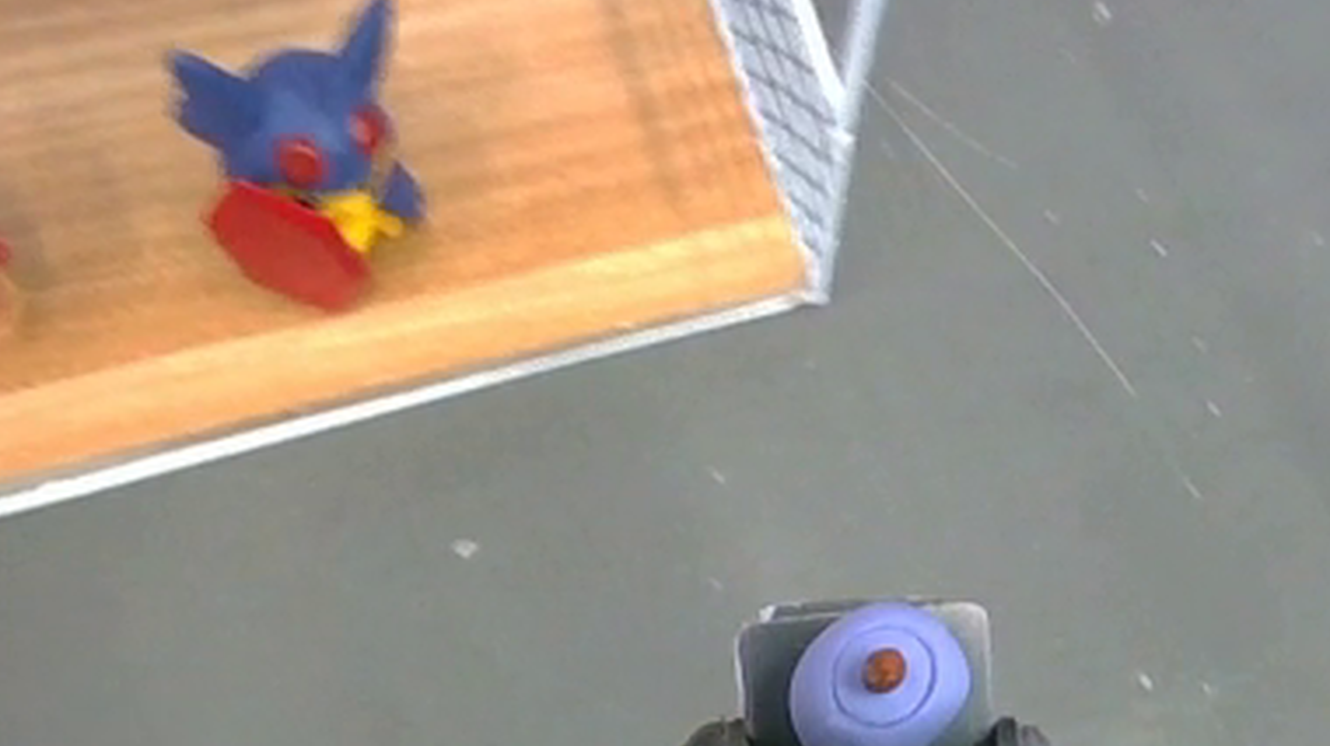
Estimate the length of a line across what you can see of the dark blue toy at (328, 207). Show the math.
Physical size ~ 5.6 cm
Edges: (282, 51), (356, 299)
Apparent size = sqrt((356 - 282)**2 + (299 - 51)**2) = 259 px
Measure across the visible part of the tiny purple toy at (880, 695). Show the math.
Physical size ~ 1.5 cm
Edges: (820, 635), (929, 744)
Apparent size = sqrt((929 - 820)**2 + (744 - 635)**2) = 154 px
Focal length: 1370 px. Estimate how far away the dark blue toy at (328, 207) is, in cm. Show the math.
Distance = focal length * physical size / apparent size = 1370 * 5.6 / 259 = 29.6 cm
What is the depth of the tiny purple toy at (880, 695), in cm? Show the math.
Distance = focal length * physical size / apparent size = 1370 * 1.5 / 154 = 13.3 cm
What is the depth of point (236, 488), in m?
0.326
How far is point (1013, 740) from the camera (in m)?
0.137
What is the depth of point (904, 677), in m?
0.127
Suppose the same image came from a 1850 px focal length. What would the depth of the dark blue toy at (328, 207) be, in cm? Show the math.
Distance = focal length * physical size / apparent size = 1850 * 5.6 / 259 = 40.0 cm
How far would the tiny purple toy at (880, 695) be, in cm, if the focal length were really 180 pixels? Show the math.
Distance = focal length * physical size / apparent size = 180 * 1.5 / 154 = 1.8 cm
